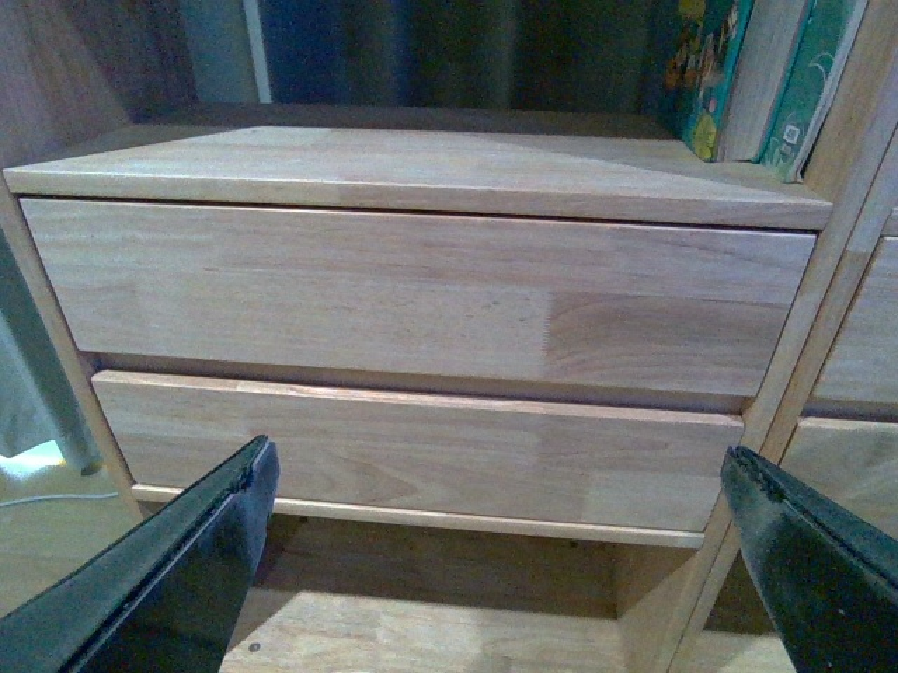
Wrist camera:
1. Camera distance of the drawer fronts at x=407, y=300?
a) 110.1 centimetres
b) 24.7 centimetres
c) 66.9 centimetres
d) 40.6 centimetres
d
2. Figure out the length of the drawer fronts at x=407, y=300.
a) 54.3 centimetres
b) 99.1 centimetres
a
